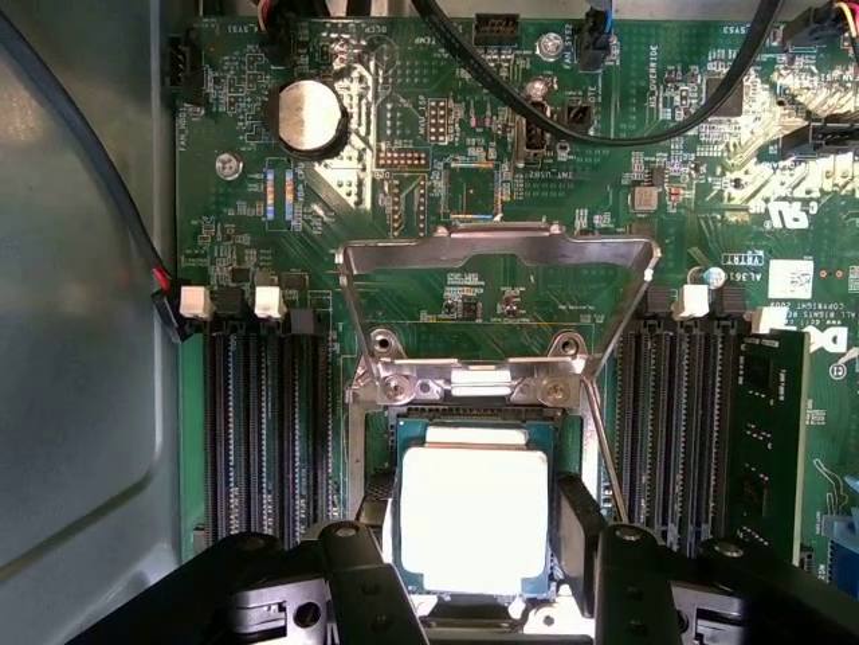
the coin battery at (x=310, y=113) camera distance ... 15.1 cm.
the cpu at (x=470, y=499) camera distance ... 15.3 cm.
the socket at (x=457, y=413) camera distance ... 15.6 cm.
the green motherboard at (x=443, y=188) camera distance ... 15.7 cm.
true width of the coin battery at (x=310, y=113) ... 2.1 cm.
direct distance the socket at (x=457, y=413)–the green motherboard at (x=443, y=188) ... 6.6 cm.
